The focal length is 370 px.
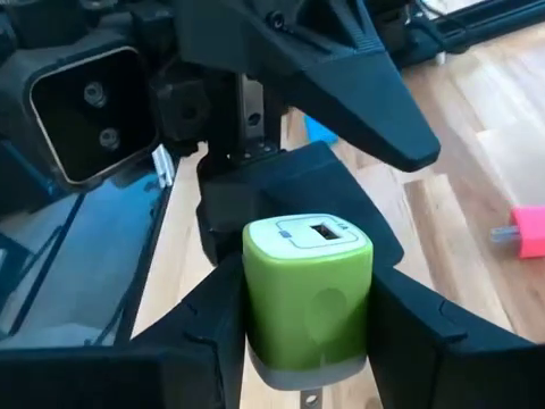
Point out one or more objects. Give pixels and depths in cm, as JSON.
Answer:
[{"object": "small green block", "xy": [308, 294], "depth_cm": 8.1}]

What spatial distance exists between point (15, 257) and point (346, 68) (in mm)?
2613

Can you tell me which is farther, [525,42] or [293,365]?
[525,42]

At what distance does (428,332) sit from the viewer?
63 mm

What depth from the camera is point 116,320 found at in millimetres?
422

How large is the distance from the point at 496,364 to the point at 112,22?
14.4cm

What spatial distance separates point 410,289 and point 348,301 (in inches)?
0.55

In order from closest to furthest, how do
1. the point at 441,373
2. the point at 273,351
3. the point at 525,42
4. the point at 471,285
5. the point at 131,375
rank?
the point at 131,375
the point at 441,373
the point at 273,351
the point at 471,285
the point at 525,42

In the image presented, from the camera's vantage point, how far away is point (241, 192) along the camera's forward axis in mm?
137

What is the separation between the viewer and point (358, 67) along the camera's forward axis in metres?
0.100

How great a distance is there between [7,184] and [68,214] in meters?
0.641

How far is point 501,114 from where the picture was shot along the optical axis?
0.404 m

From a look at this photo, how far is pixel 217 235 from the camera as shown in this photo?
0.163 meters

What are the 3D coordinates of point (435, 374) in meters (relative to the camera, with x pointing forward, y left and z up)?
(0.061, -0.027, -0.029)

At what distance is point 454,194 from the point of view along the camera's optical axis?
36.2cm

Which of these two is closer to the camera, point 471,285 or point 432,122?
point 471,285

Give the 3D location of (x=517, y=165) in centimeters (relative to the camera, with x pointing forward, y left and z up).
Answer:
(35.6, -23.9, 3.8)

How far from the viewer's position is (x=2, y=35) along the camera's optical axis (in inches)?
4.54
